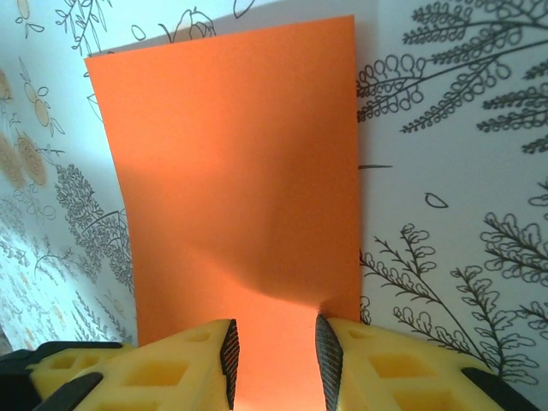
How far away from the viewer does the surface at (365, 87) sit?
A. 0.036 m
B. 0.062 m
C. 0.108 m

B

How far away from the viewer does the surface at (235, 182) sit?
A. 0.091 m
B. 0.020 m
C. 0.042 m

A

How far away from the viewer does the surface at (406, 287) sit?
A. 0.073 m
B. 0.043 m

A

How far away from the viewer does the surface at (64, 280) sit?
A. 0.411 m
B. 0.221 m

B

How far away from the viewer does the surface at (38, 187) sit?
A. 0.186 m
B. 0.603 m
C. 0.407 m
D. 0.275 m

A

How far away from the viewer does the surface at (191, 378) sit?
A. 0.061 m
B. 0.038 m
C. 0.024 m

A

